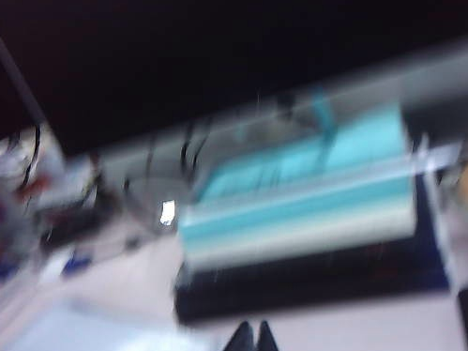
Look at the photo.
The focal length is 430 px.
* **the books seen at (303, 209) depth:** 43.2 cm
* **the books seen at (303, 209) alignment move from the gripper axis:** right by 0.9 cm, then down by 18.6 cm
